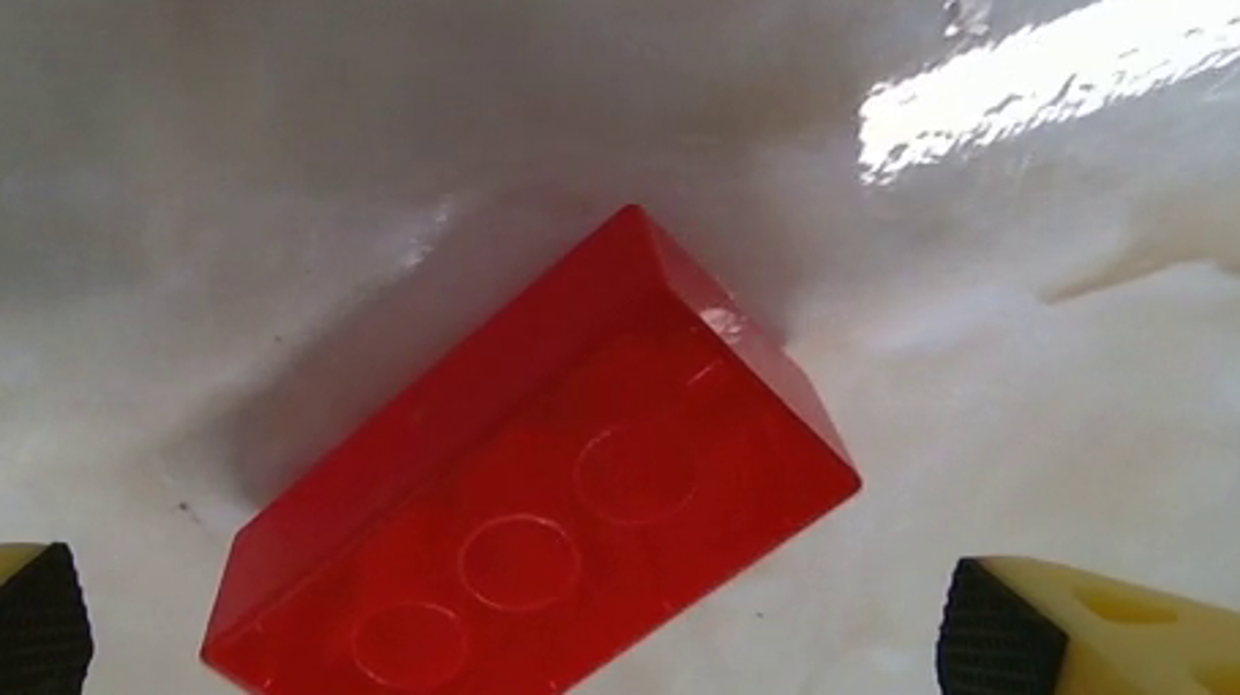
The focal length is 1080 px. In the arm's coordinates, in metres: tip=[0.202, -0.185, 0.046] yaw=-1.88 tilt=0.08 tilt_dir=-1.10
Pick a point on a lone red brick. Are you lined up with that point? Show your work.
Lone red brick: pixel (538, 546)
Where the gripper would land: (506, 508)
Offset right in the image ≈ 0.004 m
Offset up in the image ≈ -0.005 m
Image right, in the arm's axes = (cos(yaw), sin(yaw)) = (cos(-1.88), sin(-1.88)) = (-0.304, -0.953)
Image up, in the arm's axes = (-sin(yaw), cos(yaw)) = (0.953, -0.304)
Move = offset right · image right + offset up · image up = 0.004 · (-0.304, -0.953) + (-0.005) · (0.953, -0.304) = (-0.006, -0.002) m
Target = tip + move = (0.202, -0.185) + (-0.006, -0.002) = (0.196, -0.187) m
Length of the move = √((-0.006)² + (-0.002)²) = 0.006 m
Lined up (within 0.02 m)? 0.006 < 0.02, so yes
